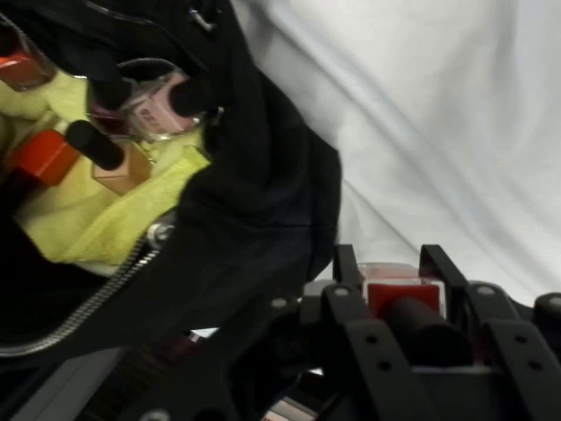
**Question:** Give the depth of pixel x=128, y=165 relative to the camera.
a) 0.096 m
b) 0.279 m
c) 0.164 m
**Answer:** b) 0.279 m

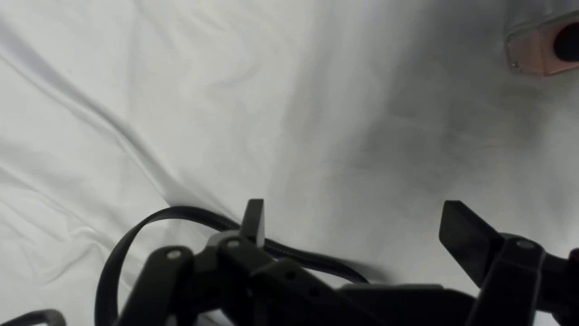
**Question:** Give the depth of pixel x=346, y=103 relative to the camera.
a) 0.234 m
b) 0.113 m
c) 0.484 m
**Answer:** a) 0.234 m

